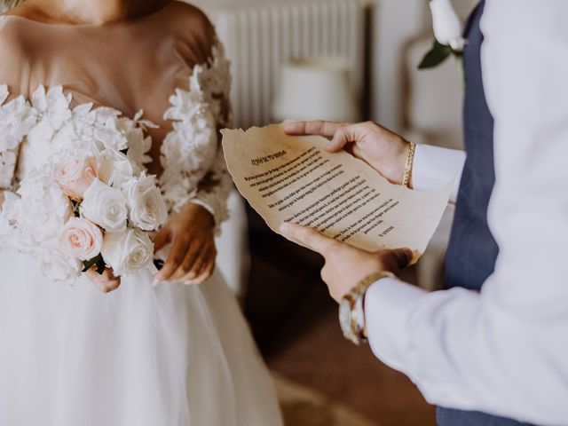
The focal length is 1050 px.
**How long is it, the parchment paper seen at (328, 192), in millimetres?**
about 278mm

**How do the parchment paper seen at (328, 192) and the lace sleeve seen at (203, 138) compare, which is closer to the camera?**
the parchment paper

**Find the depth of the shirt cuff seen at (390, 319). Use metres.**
about 1.133m

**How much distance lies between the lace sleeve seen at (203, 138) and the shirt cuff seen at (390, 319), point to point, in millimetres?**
about 559mm

